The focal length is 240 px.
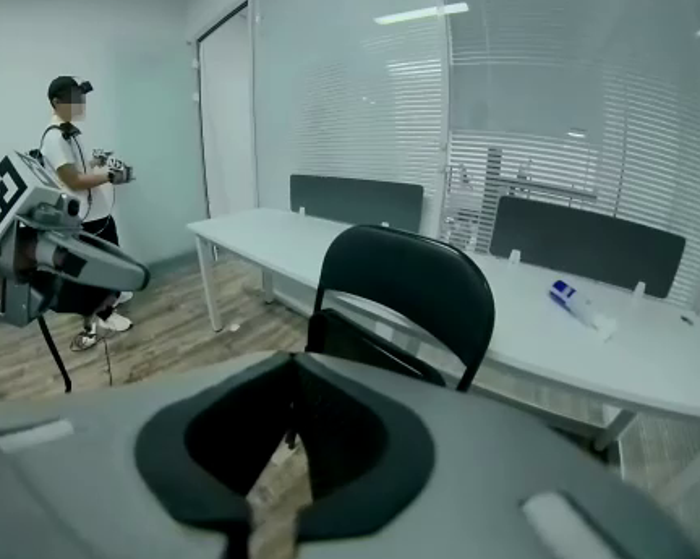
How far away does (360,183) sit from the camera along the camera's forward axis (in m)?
1.14

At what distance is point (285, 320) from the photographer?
172.6cm

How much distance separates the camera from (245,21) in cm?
107.2

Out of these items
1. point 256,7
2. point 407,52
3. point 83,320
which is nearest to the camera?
point 407,52

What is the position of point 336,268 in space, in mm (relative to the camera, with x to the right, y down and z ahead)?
(-35, -29, 636)

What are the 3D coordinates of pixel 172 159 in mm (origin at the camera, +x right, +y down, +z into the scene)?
(-1681, -1122, 1744)

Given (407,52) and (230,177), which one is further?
(230,177)

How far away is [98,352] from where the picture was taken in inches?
41.90

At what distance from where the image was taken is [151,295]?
5.599ft

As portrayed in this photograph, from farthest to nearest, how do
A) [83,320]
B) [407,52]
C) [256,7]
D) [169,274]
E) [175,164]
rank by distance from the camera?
1. [169,274]
2. [175,164]
3. [83,320]
4. [256,7]
5. [407,52]

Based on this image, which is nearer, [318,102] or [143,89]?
[318,102]

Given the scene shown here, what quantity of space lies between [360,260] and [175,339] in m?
1.47

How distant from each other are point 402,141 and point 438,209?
0.34 m

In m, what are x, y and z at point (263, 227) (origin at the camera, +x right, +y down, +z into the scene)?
(-0.441, -0.261, 1.173)

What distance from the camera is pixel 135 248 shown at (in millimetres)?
1766

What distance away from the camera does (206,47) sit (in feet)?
4.49

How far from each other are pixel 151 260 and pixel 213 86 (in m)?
1.83

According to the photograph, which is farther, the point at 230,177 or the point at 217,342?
the point at 230,177

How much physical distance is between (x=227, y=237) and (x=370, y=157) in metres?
0.79

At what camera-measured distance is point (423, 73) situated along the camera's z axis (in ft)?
2.65

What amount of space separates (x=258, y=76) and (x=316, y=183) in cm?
92.6

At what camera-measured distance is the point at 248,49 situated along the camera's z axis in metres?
1.12

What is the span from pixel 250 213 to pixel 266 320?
77.6 cm
